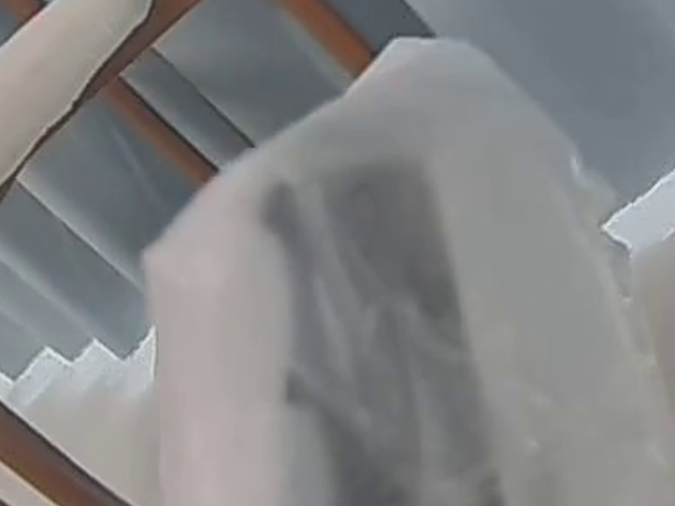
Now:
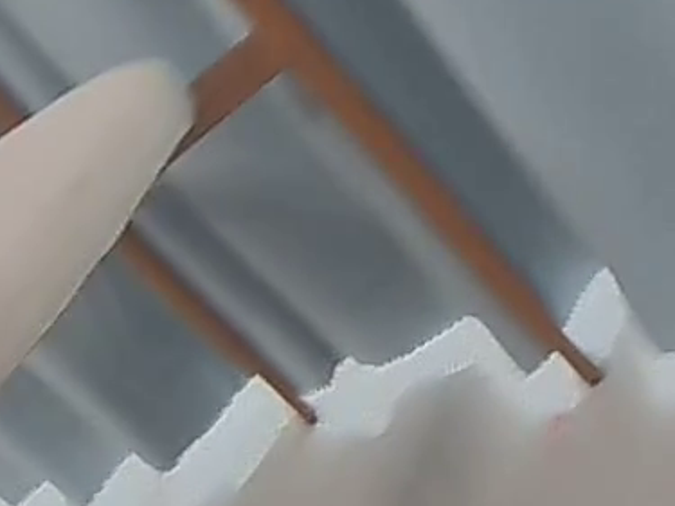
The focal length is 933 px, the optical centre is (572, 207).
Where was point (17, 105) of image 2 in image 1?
[37, 2]
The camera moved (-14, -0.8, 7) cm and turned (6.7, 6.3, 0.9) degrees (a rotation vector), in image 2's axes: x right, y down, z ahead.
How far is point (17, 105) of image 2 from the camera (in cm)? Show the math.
Same point in image 1: (37, 2)
Lens distortion: too large to triangulate
Depth by eye ≈ 70.1 cm
